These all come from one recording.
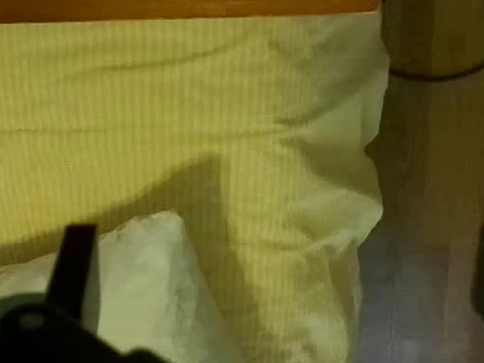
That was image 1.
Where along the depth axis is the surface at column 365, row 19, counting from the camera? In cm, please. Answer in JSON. {"estimate_cm": 72.9}
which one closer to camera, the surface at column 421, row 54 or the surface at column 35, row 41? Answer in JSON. {"estimate": "surface at column 35, row 41"}
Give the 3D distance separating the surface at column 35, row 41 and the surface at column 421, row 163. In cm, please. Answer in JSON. {"estimate_cm": 107.2}
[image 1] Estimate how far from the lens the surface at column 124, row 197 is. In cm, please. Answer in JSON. {"estimate_cm": 61.5}
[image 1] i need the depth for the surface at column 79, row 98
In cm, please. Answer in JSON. {"estimate_cm": 57.3}
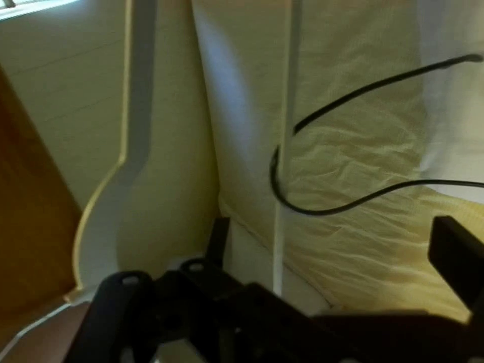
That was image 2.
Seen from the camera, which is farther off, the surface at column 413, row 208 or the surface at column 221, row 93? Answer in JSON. {"estimate": "surface at column 221, row 93"}
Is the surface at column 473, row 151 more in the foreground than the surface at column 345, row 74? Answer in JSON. {"estimate": true}
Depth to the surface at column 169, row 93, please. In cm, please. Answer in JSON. {"estimate_cm": 128.0}
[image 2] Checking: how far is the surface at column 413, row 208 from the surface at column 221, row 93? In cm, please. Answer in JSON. {"estimate_cm": 70.7}
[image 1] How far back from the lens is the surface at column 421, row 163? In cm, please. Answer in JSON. {"estimate_cm": 148.2}
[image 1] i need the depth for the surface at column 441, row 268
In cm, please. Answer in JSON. {"estimate_cm": 161.8}
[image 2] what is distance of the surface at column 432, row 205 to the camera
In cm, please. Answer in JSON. {"estimate_cm": 75.5}
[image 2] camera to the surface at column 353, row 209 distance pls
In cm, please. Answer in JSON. {"estimate_cm": 98.1}
